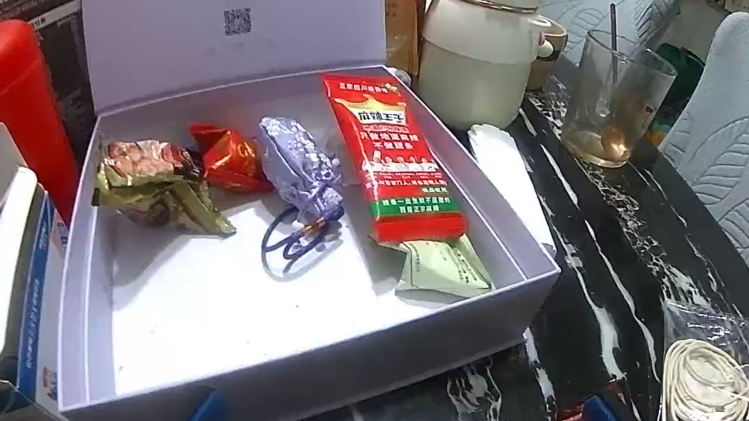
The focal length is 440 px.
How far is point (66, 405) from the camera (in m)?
0.120
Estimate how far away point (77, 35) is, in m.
0.212
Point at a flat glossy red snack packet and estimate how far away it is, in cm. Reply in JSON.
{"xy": [398, 158], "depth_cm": 25.0}
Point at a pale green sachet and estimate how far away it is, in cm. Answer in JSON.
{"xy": [445, 271], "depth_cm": 22.8}
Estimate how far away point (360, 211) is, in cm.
27.9
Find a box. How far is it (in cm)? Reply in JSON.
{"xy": [303, 360], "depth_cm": 15.2}
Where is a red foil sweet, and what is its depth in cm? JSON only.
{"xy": [230, 158], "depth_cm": 25.1}
